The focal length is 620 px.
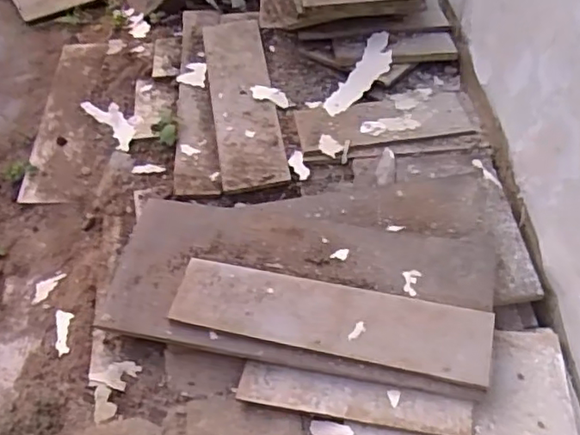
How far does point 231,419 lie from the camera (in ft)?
1.745

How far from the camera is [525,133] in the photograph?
0.603 metres

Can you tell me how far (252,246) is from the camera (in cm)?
60.2

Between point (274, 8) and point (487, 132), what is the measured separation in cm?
34.0

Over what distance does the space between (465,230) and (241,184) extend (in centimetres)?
24.1

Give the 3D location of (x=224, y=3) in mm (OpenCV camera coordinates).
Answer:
(-98, -318, 916)

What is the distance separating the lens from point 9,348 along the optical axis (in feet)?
1.980

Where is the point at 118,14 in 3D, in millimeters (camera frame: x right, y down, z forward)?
(-271, -321, 971)

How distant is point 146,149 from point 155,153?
0.015 m

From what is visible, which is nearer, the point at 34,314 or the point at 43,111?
the point at 34,314

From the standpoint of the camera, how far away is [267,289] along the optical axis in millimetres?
564

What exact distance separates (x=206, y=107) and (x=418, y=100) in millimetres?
258

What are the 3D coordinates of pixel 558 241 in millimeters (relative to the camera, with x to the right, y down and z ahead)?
(239, 21, 547)

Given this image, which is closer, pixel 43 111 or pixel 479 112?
pixel 479 112

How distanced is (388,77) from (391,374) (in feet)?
1.274

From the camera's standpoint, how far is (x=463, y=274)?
1.843 ft

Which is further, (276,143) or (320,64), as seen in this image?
(320,64)

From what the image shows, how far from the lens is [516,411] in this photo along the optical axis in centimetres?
50.5

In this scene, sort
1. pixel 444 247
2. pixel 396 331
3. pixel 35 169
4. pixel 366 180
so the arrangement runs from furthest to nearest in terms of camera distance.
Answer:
pixel 35 169 > pixel 366 180 > pixel 444 247 > pixel 396 331

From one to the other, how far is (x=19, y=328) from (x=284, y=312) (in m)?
0.277

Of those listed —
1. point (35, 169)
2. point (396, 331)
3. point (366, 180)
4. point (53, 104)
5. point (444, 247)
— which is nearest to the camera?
point (396, 331)

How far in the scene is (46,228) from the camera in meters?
0.697

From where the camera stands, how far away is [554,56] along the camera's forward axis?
1.823ft
